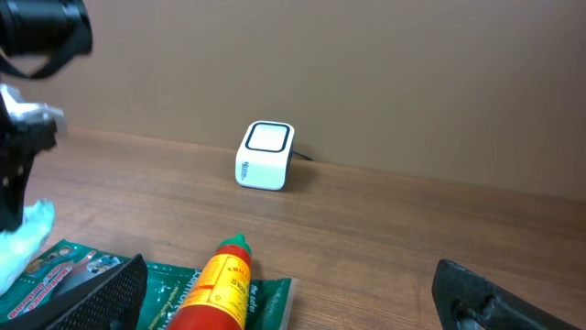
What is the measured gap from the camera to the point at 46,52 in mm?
242

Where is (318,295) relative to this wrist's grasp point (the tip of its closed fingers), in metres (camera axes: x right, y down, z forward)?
(0.030, 0.108, 0.227)

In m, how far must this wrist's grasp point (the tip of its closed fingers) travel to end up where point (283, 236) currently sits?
0.324

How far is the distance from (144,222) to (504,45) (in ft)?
2.057

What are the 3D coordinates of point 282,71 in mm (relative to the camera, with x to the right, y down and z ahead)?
(-16, -184, 588)

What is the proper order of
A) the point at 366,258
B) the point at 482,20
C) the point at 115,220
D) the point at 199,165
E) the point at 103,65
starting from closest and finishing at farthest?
the point at 366,258
the point at 115,220
the point at 482,20
the point at 199,165
the point at 103,65

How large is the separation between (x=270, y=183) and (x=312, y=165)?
145 millimetres

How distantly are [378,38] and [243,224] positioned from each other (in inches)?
15.47

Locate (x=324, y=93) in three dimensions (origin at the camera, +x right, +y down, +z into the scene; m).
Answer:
(0.068, -0.138, 0.587)

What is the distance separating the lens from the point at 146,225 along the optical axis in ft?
1.369

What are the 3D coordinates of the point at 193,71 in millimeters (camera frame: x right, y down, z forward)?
(-207, -198, 634)

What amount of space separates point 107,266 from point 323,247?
0.829 feet

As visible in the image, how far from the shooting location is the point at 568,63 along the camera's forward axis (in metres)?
0.473

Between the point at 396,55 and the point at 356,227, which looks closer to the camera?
the point at 356,227

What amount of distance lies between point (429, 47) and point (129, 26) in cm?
60.2

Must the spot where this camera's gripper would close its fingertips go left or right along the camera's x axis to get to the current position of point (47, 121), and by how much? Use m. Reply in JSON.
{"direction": "left", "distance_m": 0.218}

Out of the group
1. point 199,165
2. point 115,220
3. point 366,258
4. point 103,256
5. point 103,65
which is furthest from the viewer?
point 103,65

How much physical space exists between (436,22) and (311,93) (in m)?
0.245

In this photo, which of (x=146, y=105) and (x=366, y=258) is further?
(x=146, y=105)

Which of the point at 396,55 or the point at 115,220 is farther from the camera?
the point at 396,55

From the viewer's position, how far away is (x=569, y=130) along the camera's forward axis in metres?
0.510

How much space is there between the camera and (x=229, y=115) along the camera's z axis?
656 millimetres

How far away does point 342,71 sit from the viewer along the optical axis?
0.561 metres

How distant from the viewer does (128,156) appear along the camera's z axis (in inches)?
24.65

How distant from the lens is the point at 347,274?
352mm

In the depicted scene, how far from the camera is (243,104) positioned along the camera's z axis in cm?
63.7

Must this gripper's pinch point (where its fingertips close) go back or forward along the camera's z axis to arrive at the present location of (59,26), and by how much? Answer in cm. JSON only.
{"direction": "forward", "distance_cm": 14.3}
